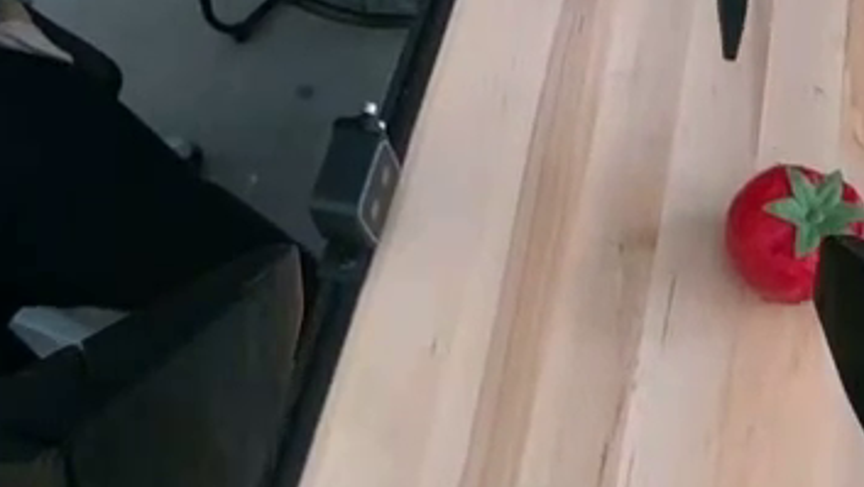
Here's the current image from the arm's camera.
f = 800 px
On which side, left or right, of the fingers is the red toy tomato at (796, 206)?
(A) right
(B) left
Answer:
(A) right
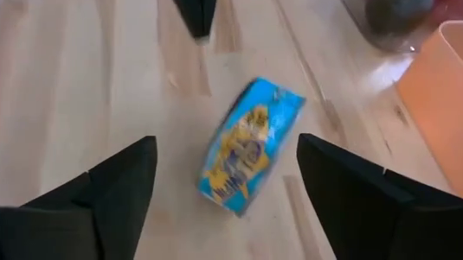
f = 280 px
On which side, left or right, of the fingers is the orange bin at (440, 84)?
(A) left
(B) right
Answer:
(B) right
